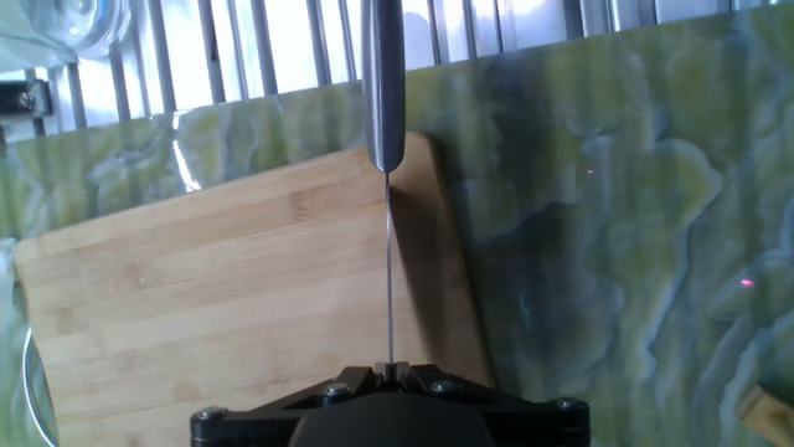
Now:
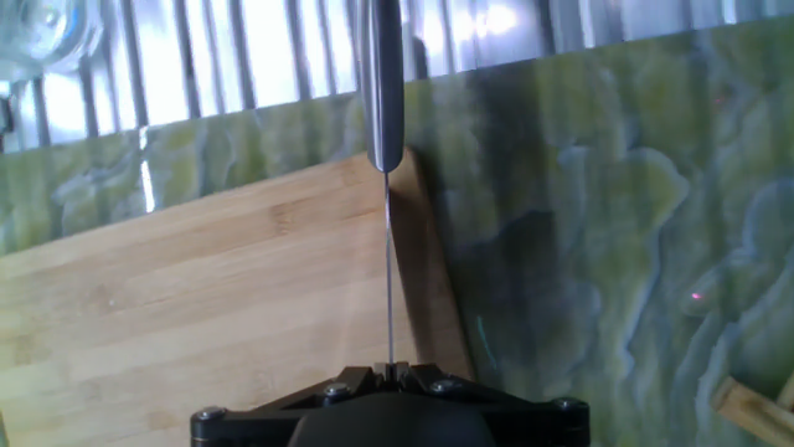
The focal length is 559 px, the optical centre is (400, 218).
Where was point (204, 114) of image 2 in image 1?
[228, 100]
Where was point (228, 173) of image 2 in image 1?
[251, 158]
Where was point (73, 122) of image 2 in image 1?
[107, 105]
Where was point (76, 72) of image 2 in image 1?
[107, 57]
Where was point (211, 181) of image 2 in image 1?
[235, 166]
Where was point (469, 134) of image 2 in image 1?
[490, 122]
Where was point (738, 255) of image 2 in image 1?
[774, 256]
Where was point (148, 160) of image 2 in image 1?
[177, 144]
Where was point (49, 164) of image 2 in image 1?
[85, 146]
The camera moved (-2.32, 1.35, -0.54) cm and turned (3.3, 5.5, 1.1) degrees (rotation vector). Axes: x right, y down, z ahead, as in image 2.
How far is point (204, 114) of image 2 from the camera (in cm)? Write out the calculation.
Same point in image 1: (228, 100)
Lens distortion: small
Without the rotation = (228, 100) rotated by (-3.3, -5.5, -1.1) degrees = (167, 134)
Parallax in x = 167 - 204 = -37 px
Pixels from centre = 167 - 400 = -233 px
Depth = (focal length * move right - pixels from centre * move ahead) / parallax = (559 * (-2.32) - (-233) * (-0.54)) / (-37) = (-1296.88 - 125.82) / (-37) = -1422.7 / (-37) = 38.5 cm
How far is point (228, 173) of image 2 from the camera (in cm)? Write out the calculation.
Same point in image 1: (251, 158)
Lens distortion: small
Without the rotation = (251, 158) rotated by (-3.3, -5.5, -1.1) degrees = (192, 193)
Parallax in x = 192 - 228 = -36 px
Pixels from centre = 192 - 400 = -208 px
Depth = (focal length * move right - pixels from centre * move ahead) / parallax = (559 * (-2.32) - (-208) * (-0.54)) / (-36) = (-1296.88 - 112.32) / (-36) = -1409.2 / (-36) = 39.1 cm
